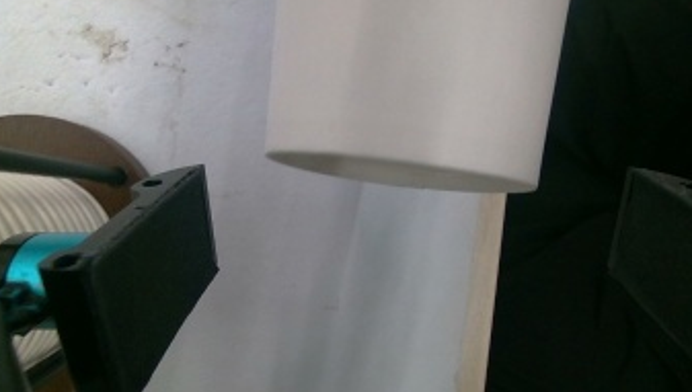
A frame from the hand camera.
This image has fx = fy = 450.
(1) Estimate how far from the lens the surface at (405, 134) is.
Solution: 8.7 cm
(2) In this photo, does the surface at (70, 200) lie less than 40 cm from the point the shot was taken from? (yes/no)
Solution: yes
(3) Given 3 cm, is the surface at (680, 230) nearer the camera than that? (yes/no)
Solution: no
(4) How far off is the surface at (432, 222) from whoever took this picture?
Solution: 20.3 cm
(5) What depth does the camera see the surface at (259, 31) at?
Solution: 20.1 cm
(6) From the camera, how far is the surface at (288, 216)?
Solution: 20.1 cm
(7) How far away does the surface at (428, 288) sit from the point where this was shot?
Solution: 20.2 cm
